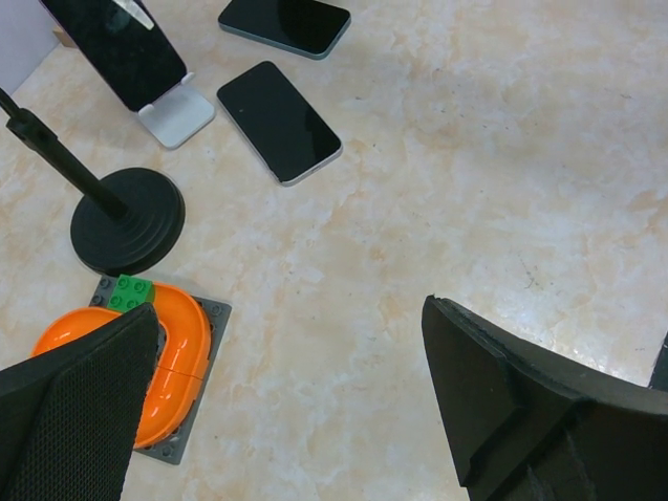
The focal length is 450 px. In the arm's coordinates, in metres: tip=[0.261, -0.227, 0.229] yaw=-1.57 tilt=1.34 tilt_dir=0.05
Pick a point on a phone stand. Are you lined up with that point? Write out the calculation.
Phone stand: at (129, 214)
Where the gripper would land, going straight down: (358, 405)
Error right in the picture ≈ -0.200 m
Error up in the picture ≈ 0.171 m
Picture right, in the arm's axes = (cos(yaw), sin(yaw)) = (cos(-1.57), sin(-1.57)) = (0.001, -1.000)
Picture up, in the arm's axes = (-sin(yaw), cos(yaw)) = (1.000, 0.001)
Move = error right × picture right + error up × picture up = -0.200 × (0.001, -1.000) + 0.171 × (1.000, 0.001) = (0.171, 0.200) m
Goal = tip + move = (0.261, -0.227) + (0.171, 0.200) = (0.432, -0.027) m
Length of the move = √(0.171² + 0.200²) = 0.263 m
Lined up (within 0.02 m)? 0.263 ≥ 0.02, so no
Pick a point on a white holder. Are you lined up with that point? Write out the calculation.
White holder: at (175, 117)
Where the gripper would land, going straight down: (358, 405)
Error right in the picture ≈ -0.172 m
Error up in the picture ≈ 0.290 m
Picture right, in the arm's axes = (cos(yaw), sin(yaw)) = (cos(-1.57), sin(-1.57)) = (0.001, -1.000)
Picture up, in the arm's axes = (-sin(yaw), cos(yaw)) = (1.000, 0.001)
Move = error right × picture right + error up × picture up = -0.172 × (0.001, -1.000) + 0.290 × (1.000, 0.001) = (0.290, 0.172) m
Goal = tip + move = (0.261, -0.227) + (0.290, 0.172) = (0.551, -0.055) m
Length of the move = √(0.290² + 0.172²) = 0.337 m
Lined up (within 0.02 m)? 0.337 ≥ 0.02, so no
